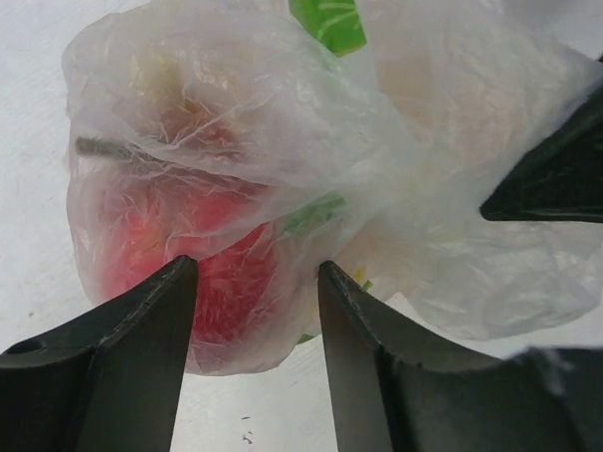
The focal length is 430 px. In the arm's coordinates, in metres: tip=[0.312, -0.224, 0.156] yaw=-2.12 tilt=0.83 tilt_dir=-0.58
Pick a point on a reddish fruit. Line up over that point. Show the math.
Reddish fruit: at (219, 244)
Going straight down, the gripper lands at: (254, 261)
Offset right in the image: about -0.014 m
Offset up in the image: about 0.007 m
Image right, in the arm's axes = (cos(yaw), sin(yaw)) = (cos(-2.12), sin(-2.12)) = (-0.522, -0.853)
Image up, in the arm's axes = (-sin(yaw), cos(yaw)) = (0.853, -0.522)
Move = offset right * image right + offset up * image up = -0.014 * (-0.522, -0.853) + 0.007 * (0.853, -0.522) = (0.013, 0.008) m
New position = tip + move = (0.312, -0.224) + (0.013, 0.008) = (0.325, -0.216) m
Length of the move = sqrt(0.013^2 + 0.008^2) = 0.015 m
Lined up before moving (within 0.02 m)? 0.015 < 0.02, so yes
